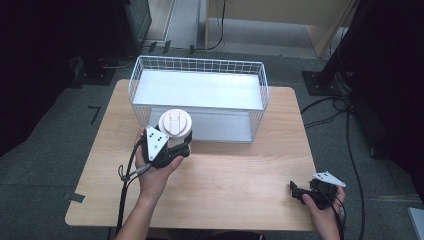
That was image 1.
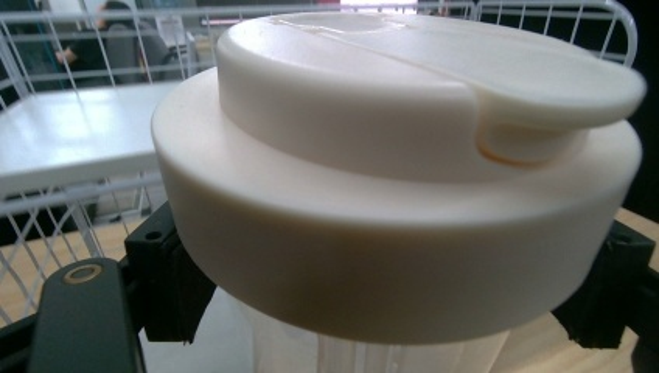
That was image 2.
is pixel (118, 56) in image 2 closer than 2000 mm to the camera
no
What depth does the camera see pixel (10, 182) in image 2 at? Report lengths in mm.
131 mm from the camera.
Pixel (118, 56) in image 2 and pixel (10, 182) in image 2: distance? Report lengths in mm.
3260 mm or so.
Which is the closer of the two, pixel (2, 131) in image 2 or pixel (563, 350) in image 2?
Going with pixel (2, 131) in image 2.
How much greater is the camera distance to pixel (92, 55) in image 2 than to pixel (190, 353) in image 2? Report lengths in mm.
I'd say 2366 mm.
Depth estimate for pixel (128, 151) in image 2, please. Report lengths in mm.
I'd estimate 144 mm.
